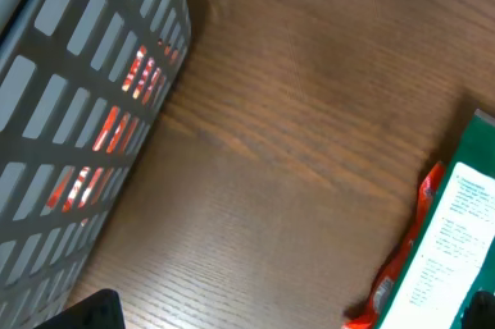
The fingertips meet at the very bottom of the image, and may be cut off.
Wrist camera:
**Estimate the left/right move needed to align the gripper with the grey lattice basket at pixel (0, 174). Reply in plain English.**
To be in line with the grey lattice basket, the fingertips should slide 10.4 centimeters left.

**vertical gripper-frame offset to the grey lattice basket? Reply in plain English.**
In end-effector coordinates, the vertical delta from the gripper's pointing axis to the grey lattice basket is 0.4 centimeters up.

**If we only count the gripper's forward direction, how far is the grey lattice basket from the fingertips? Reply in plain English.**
For the fingertips to be even with the grey lattice basket, the arm must advance 6.1 centimeters.

